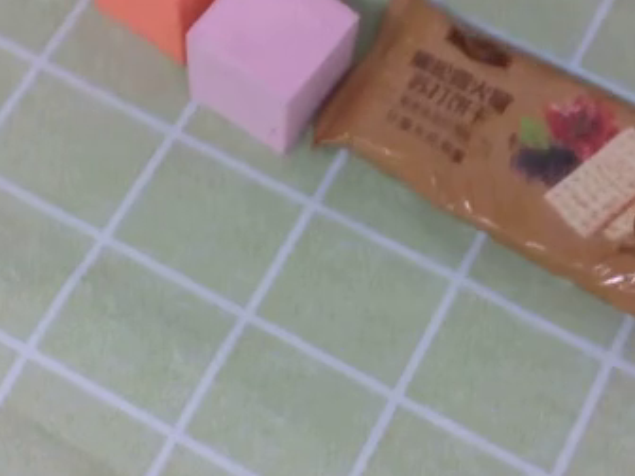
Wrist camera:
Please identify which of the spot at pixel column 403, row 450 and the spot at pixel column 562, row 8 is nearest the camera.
The spot at pixel column 403, row 450.
